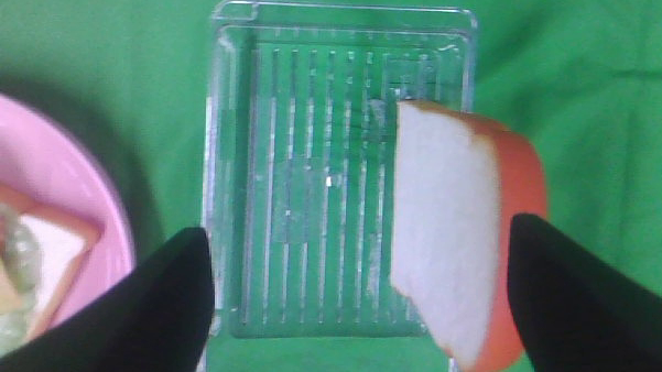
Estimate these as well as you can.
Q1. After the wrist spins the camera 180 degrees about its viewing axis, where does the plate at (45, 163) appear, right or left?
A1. Right

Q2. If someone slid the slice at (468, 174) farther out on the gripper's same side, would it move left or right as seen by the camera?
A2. Right

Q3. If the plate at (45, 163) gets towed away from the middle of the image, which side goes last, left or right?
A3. Right

